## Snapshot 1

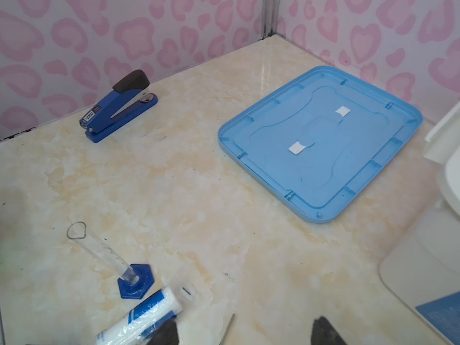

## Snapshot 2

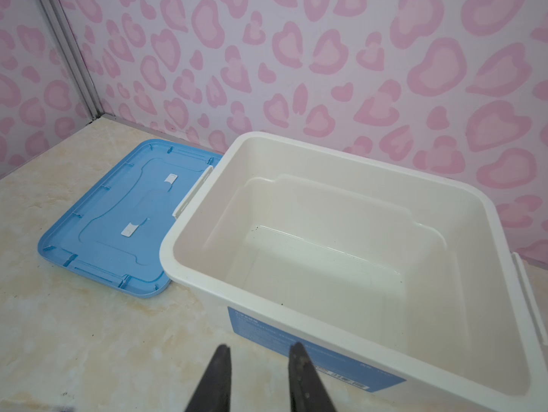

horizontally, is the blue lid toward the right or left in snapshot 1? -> Right
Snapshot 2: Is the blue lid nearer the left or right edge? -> Left
